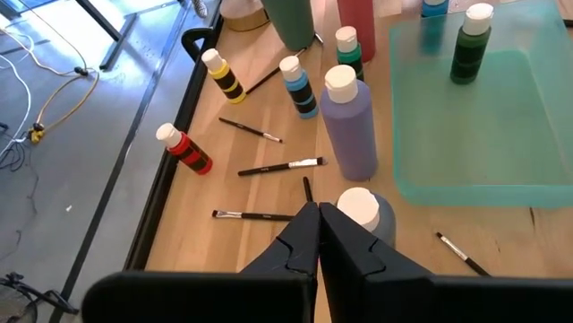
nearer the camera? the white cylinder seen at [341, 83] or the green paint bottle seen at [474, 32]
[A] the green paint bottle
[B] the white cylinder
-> B
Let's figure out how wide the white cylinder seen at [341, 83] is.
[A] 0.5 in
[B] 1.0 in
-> B
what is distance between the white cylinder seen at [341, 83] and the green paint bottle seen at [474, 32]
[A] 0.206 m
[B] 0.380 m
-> A
